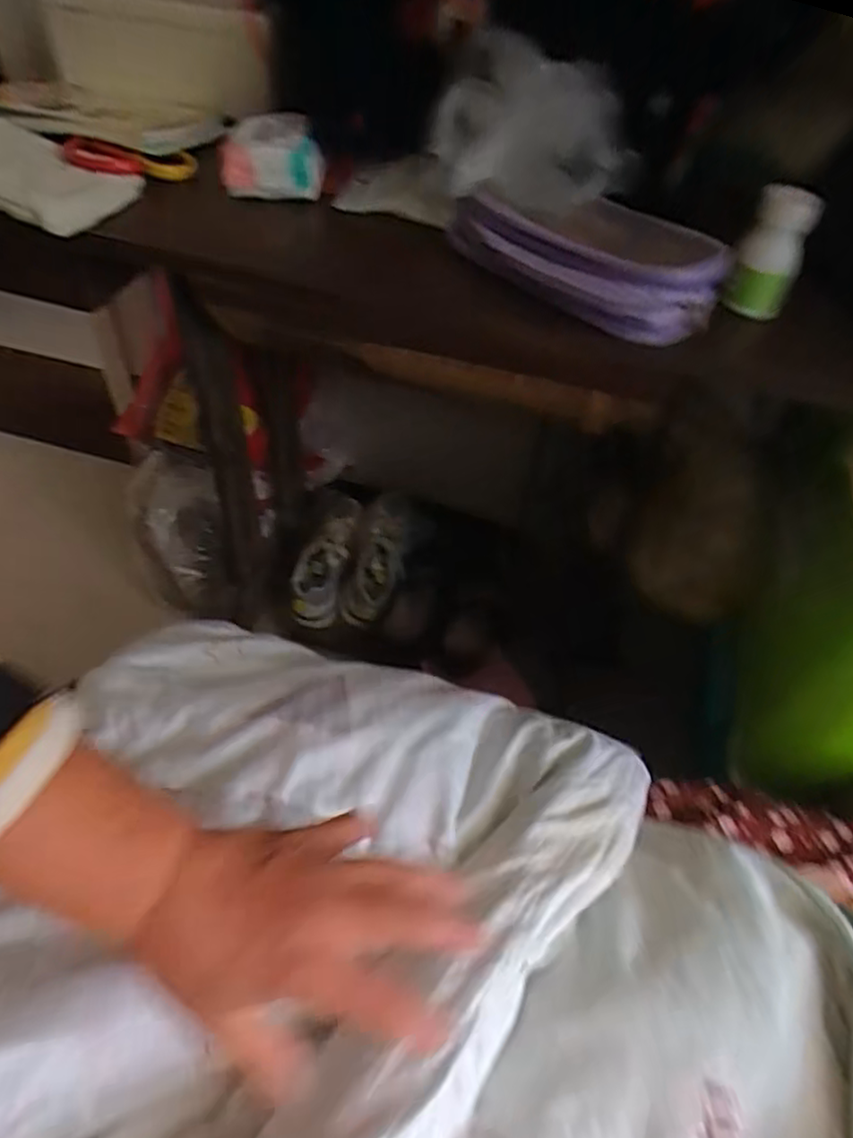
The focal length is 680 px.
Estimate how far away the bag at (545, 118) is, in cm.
55.3
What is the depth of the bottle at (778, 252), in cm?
50.0
